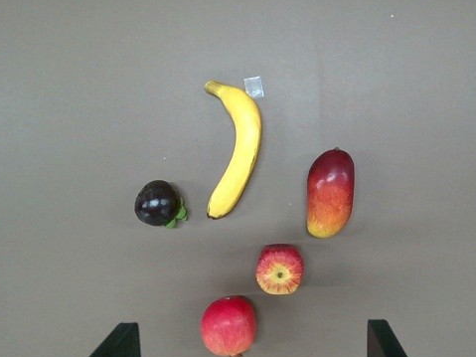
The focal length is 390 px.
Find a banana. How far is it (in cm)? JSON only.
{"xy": [242, 109], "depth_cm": 51.6}
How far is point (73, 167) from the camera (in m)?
0.56
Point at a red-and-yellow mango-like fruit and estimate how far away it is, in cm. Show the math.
Position in the image: (331, 174)
Opposite edges: (330, 150), (330, 236)
Apparent size = 236 - 150 = 86 px
True size ≈ 11.4 cm
Distance from the camera = focal length × true size / apparent size = 390 × 11.4 / 86 = 51.7 cm
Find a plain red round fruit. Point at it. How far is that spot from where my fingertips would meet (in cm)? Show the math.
Where the fingertips would meet: at (256, 330), depth ≈ 16.4 cm
Plain red round fruit: at (230, 323), depth ≈ 51.5 cm
Ahead = object depth - fingertip depth = 51.5 - 16.4 = 35.1 cm
Right of the fingertips ≈ -5.7 cm
Down from the fingertips ≈ 12.4 cm
Total distance = √(ahead² + right² + down²) = √(35.1² + (-5.7)² + 12.4²) = 37.7 cm
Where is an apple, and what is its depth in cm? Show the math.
Position in the image: (280, 264)
Opposite edges: (279, 244), (279, 293)
Apparent size = 293 - 244 = 49 px
True size ≈ 6.5 cm
Distance from the camera = focal length × true size / apparent size = 390 × 6.5 / 49 = 51.7 cm
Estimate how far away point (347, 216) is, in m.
0.51
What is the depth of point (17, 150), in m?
0.56
